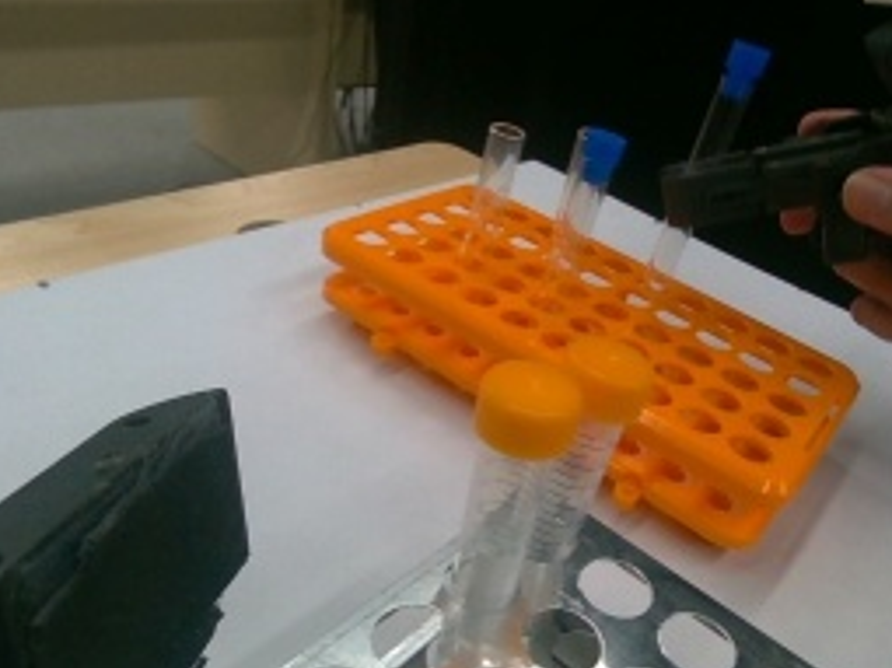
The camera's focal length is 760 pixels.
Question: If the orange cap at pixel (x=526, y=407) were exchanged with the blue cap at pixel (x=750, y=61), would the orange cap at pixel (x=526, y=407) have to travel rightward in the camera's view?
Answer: yes

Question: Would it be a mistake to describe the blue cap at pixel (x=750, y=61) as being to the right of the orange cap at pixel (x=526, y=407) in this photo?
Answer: no

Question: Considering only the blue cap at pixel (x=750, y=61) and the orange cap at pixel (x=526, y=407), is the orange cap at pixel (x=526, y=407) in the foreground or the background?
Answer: the foreground

